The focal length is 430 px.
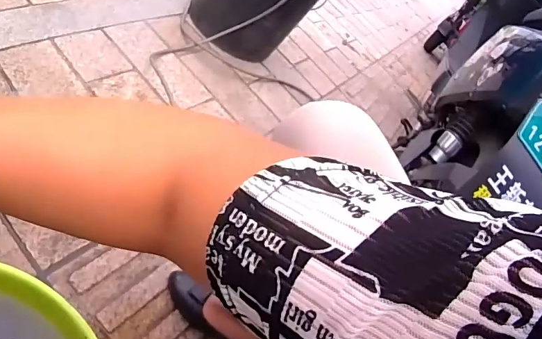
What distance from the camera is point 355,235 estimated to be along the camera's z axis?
0.483ft

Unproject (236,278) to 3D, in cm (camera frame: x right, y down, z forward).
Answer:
(-1.3, 4.4, 17.0)

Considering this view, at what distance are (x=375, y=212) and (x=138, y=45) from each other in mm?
1016

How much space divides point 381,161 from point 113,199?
1.063 feet

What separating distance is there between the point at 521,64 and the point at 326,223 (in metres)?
0.77

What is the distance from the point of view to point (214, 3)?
120.3 centimetres

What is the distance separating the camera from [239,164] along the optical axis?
0.705ft

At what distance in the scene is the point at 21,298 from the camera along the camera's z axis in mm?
431

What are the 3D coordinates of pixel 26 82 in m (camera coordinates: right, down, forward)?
(-0.483, -0.169, 0.737)

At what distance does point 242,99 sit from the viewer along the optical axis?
1.17m

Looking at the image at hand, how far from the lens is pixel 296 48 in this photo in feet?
5.28

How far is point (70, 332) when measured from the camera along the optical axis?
453mm

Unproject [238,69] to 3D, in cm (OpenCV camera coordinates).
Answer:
(-9.4, -29.2, 123.3)

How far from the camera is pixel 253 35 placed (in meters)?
1.23

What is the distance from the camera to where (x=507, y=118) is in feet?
2.32
